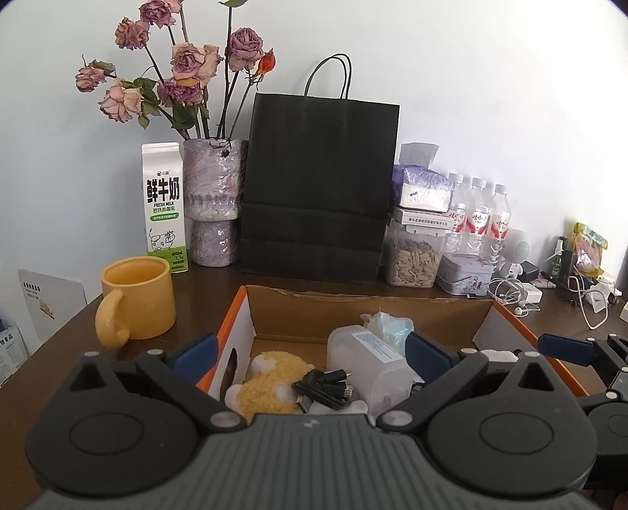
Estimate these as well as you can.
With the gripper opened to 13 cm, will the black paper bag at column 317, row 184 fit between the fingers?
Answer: No.
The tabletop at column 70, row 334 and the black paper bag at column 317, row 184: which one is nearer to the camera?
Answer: tabletop
